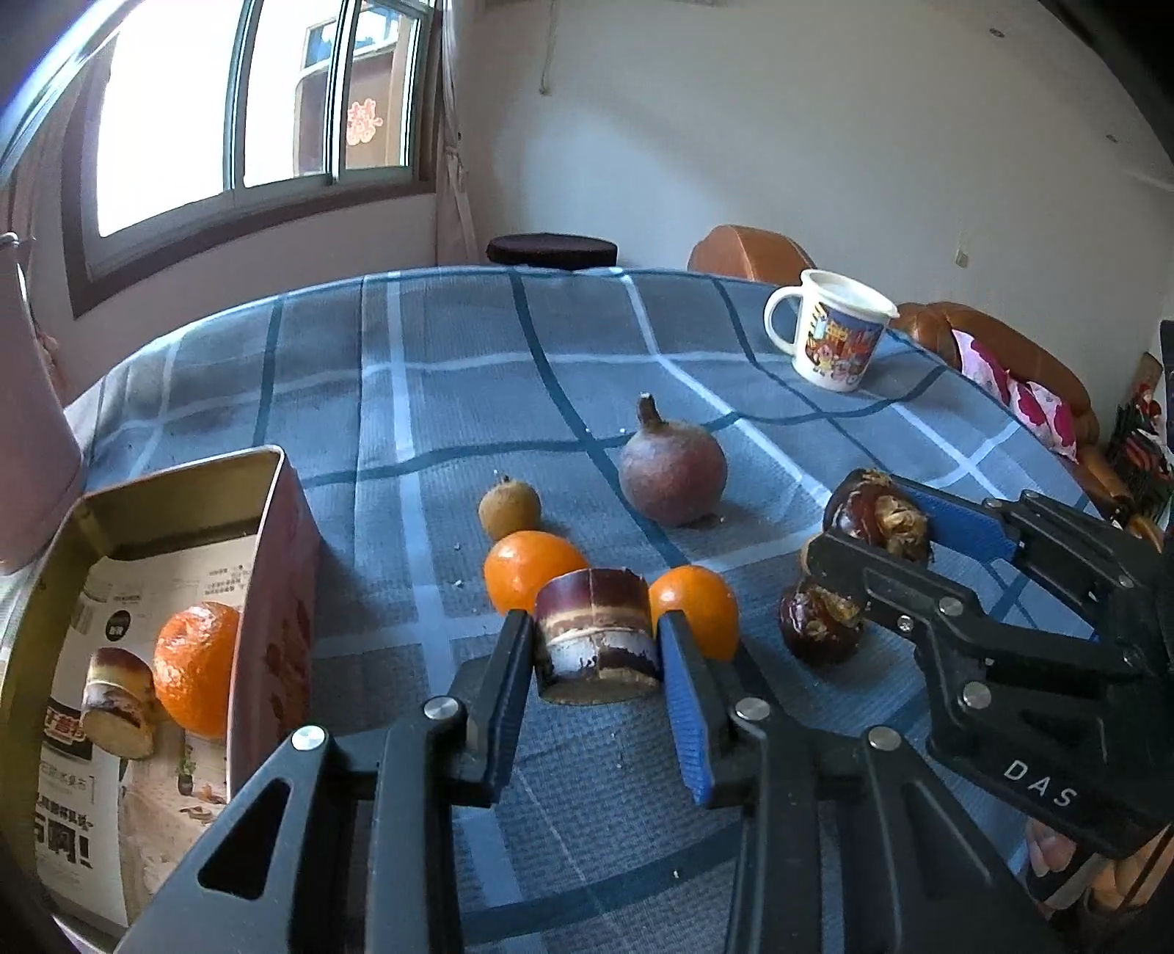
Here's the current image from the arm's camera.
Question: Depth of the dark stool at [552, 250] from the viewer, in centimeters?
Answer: 175.1 centimeters.

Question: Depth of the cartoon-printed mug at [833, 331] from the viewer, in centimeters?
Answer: 33.3 centimeters.

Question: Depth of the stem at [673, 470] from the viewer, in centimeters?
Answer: 18.7 centimeters.

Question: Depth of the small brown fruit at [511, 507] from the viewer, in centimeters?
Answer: 18.1 centimeters.

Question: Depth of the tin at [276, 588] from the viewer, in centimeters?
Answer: 11.9 centimeters.

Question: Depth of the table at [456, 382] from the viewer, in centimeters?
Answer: 27.9 centimeters.

